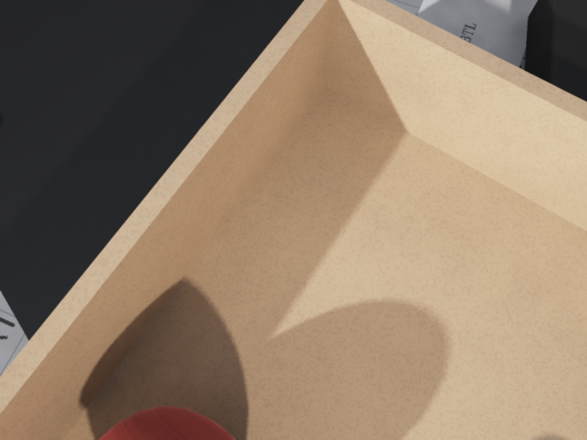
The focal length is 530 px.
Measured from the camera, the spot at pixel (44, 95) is 30.1 centimetres away.
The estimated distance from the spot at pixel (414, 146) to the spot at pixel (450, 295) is 8.2 centimetres.
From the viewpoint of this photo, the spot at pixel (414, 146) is 28.5 centimetres away.
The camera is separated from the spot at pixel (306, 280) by 26.1 centimetres.
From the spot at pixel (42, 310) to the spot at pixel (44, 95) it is 12.4 centimetres.
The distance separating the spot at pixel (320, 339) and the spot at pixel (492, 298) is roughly 8.6 centimetres.
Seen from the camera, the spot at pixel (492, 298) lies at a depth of 25.7 centimetres.
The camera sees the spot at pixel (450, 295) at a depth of 25.8 centimetres.
